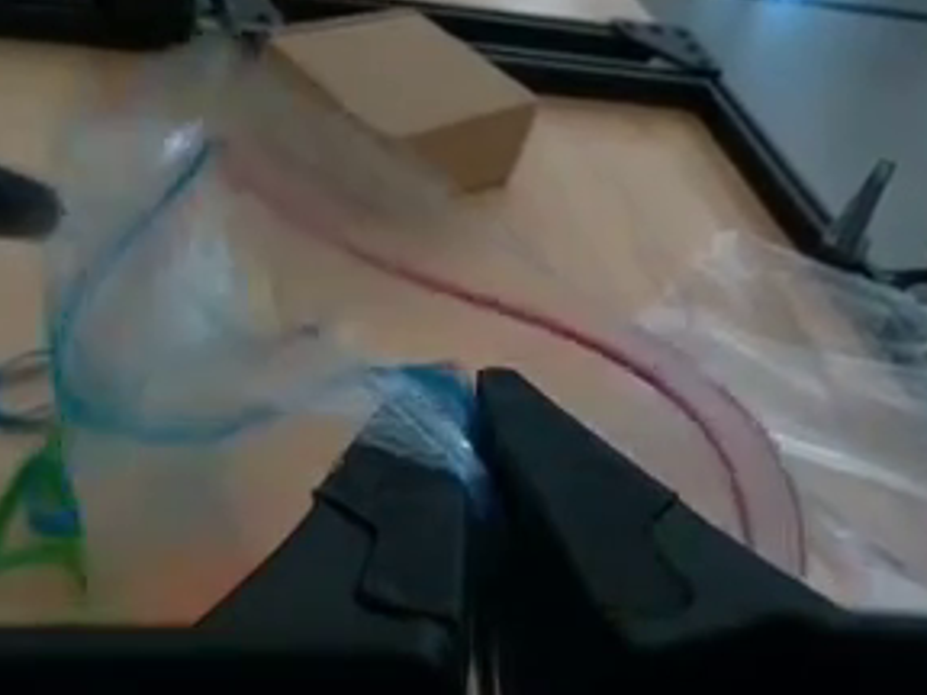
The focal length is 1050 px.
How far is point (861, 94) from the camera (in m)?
2.67
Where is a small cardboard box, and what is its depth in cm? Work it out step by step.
Position in the image: (384, 65)
Endpoints: (320, 23), (521, 157)
Span in the image = √((521 - 320)² + (157 - 23)²) = 242 px
Actual span ≈ 12.8 cm
Distance from the camera = focal length · actual span / span in the image = 1050 · 12.8 / 242 = 55.5 cm
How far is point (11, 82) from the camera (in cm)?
55.3
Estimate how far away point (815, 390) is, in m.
0.47
